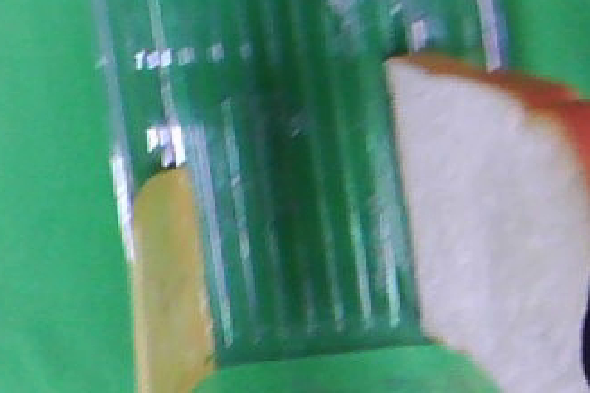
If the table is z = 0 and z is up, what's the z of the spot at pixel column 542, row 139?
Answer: 11.4 cm
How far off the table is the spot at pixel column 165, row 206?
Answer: 2.2 cm
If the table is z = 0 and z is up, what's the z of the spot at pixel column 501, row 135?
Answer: 9.3 cm
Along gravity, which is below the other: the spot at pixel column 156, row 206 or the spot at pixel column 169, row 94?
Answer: The spot at pixel column 169, row 94
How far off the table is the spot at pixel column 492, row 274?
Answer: 7.6 cm
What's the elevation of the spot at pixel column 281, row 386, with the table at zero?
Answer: 0.0 cm
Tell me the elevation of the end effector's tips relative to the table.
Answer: 21.9 cm
